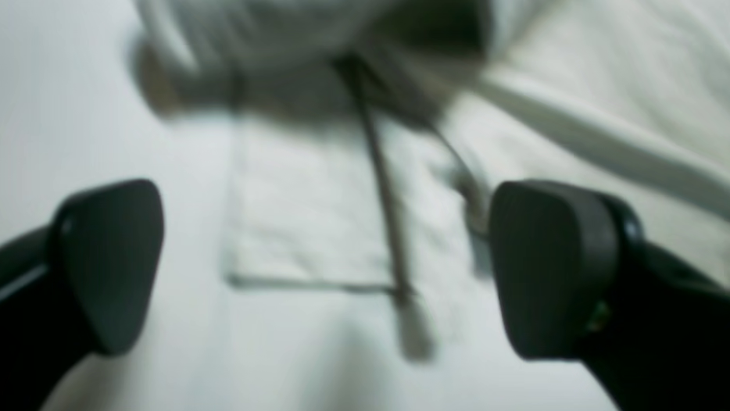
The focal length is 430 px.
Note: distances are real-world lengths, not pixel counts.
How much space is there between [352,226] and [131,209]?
116 mm

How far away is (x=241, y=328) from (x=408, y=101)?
124 millimetres

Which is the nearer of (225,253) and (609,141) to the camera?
(225,253)

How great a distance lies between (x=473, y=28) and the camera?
20.8 cm

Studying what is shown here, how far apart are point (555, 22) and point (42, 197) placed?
0.247 meters

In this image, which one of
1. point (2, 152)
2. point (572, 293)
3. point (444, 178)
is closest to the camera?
point (572, 293)

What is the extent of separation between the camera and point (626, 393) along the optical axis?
0.220 ft

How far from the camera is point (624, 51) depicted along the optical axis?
24.6 cm

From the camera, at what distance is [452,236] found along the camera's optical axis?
207 millimetres

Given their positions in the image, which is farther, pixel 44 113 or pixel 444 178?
pixel 444 178

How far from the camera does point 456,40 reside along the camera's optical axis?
0.207 metres

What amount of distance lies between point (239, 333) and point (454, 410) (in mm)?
120

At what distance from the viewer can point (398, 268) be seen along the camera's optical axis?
19.7 centimetres

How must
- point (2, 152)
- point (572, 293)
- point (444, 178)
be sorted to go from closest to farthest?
point (572, 293) < point (2, 152) < point (444, 178)

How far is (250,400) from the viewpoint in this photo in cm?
17.5

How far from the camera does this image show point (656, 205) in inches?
10.25

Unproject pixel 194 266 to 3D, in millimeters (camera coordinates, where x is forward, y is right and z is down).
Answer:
(163, -68, 24)

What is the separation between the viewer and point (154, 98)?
0.517ft

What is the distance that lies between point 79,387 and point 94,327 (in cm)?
11.5

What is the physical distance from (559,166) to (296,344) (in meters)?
0.163

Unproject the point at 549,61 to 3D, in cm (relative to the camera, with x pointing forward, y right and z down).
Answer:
(22.9, 9.3, -7.3)

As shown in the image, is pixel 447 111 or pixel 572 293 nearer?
pixel 572 293

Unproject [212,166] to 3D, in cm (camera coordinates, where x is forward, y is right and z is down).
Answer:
(16.5, -6.1, -1.6)
